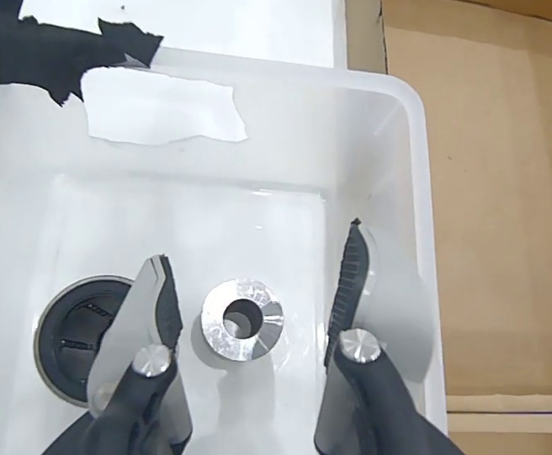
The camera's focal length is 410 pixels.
greater camera distance (the surface at (326,271), the surface at (199,4))	the surface at (199,4)
estimated depth of the surface at (29,309)	22 cm
depth of the surface at (517,350)	25 cm
the surface at (328,83) depth estimate	18 cm
